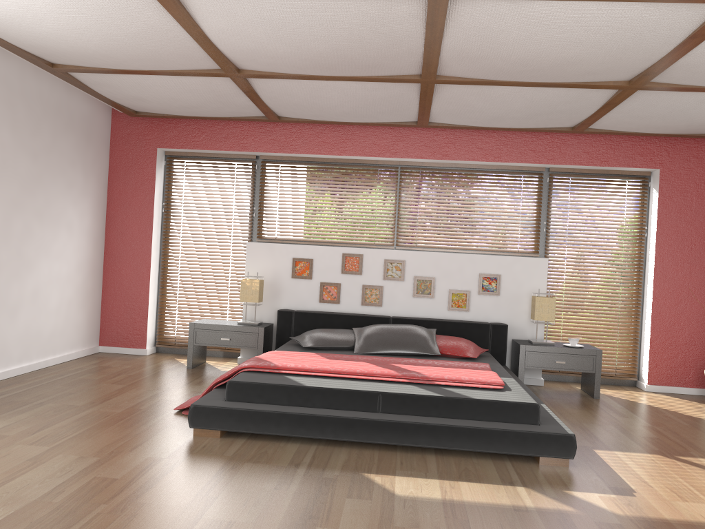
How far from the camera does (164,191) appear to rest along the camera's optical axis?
6.39 metres

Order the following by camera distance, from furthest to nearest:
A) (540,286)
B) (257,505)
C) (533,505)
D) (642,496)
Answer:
1. (540,286)
2. (642,496)
3. (533,505)
4. (257,505)

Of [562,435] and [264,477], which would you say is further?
[562,435]

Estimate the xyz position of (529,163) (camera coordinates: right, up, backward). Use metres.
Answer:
(1.70, 0.97, -5.86)

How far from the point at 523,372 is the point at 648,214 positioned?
210 centimetres

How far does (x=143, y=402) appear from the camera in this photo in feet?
14.0

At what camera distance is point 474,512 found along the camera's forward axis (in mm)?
2672

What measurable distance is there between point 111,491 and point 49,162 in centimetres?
348

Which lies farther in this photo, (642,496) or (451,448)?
(451,448)

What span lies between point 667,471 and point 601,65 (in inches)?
94.1

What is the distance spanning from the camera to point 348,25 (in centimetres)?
331

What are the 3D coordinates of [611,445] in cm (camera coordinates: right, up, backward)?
(162, -114, -384)

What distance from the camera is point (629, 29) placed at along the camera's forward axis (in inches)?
125

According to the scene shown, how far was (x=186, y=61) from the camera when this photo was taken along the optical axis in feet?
13.7

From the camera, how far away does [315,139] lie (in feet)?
19.8

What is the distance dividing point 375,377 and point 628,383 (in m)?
3.32

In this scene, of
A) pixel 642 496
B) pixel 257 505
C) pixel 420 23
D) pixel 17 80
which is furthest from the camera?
pixel 17 80

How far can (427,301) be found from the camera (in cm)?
584

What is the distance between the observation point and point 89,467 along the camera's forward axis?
295 centimetres

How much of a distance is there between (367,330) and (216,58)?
2.47m

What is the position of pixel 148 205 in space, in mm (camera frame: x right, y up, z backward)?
(-2069, 597, -6187)

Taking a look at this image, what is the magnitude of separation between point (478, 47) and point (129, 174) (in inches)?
159
